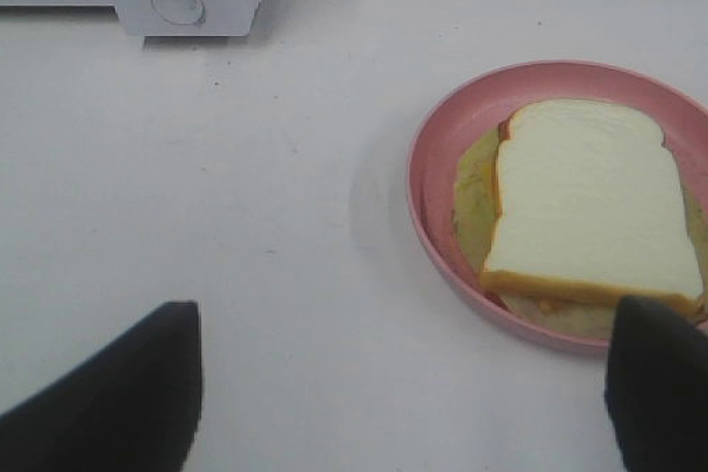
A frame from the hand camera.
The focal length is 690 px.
Prompt: how far in front of the tool tip is the pink plate at 442,133, along the approach
[cm]
Response: 32.6 centimetres.

Prompt: Is it a move to the right to line the TCP up with the pink plate at 442,133?
Response: yes

